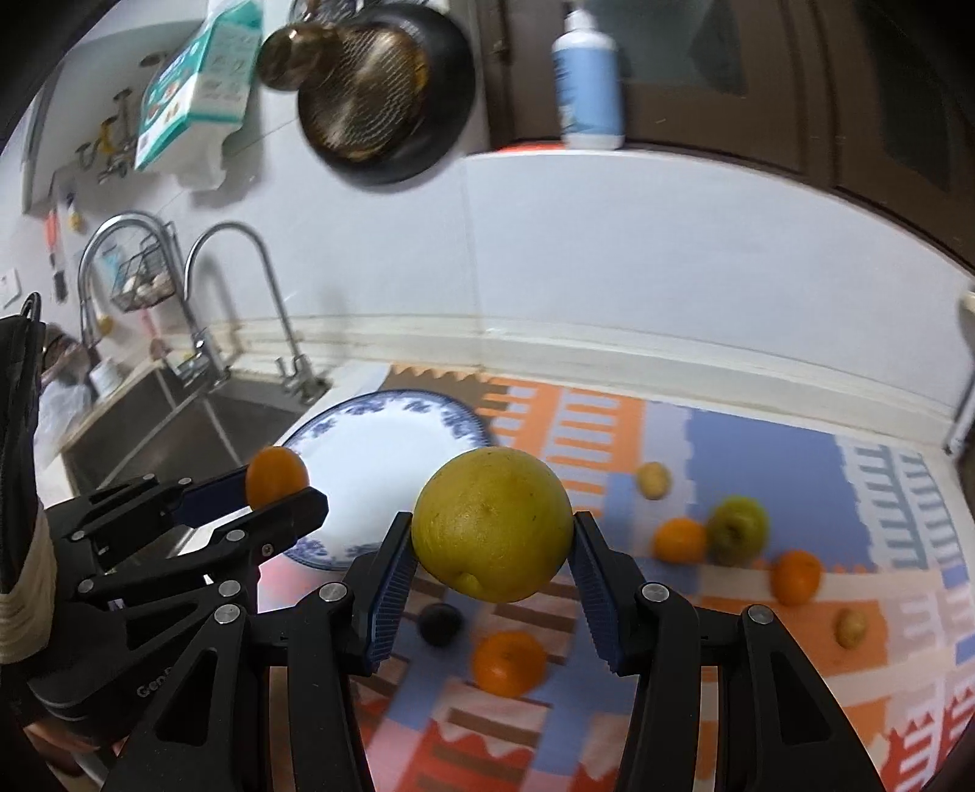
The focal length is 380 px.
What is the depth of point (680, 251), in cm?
29.8
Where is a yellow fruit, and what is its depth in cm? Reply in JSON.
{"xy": [492, 518], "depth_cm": 9.7}
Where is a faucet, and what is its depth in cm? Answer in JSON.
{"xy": [299, 381], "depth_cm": 43.3}
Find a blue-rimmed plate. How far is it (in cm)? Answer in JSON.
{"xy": [370, 452], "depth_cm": 33.7}
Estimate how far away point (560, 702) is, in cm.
16.2
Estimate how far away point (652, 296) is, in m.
0.336
